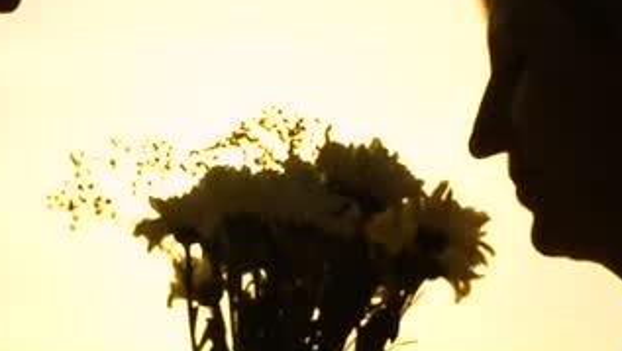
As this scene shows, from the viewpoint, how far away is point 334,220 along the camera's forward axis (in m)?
5.20

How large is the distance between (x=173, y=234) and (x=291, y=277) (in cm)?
28

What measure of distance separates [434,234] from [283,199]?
1.02 ft

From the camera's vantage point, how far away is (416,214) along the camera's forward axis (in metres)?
5.25

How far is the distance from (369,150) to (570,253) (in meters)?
0.65

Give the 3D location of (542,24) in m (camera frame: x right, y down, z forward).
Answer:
(0.41, -0.27, 4.79)

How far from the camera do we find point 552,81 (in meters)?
4.75

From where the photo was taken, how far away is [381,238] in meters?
5.20

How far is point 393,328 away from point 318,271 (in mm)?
192

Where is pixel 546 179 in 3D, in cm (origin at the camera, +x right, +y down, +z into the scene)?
(42, 1, 478)

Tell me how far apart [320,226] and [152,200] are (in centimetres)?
37

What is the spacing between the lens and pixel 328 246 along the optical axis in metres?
5.21

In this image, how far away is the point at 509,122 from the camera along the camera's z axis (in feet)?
16.0

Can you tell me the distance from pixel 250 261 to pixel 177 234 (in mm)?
182

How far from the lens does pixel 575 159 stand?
472 centimetres

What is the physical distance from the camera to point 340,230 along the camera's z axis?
521 centimetres

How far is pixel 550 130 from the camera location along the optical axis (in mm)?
4752

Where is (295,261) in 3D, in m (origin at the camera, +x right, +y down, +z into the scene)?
(-0.03, 0.17, 5.20)
